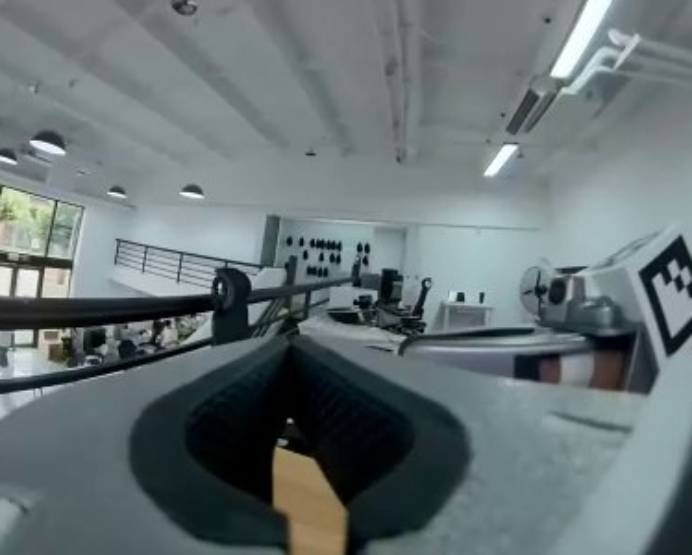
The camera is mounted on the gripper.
As far as I can tell, the spot at pixel (437,41) is 219 cm from the camera.
Looking through the camera, the spot at pixel (265,221) is about 593 cm away.
Between the spot at pixel (443,189) and the spot at pixel (91,36), the lens is nearest to the spot at pixel (91,36).
The estimated depth of the spot at pixel (139,285) from the camera is 600 cm.
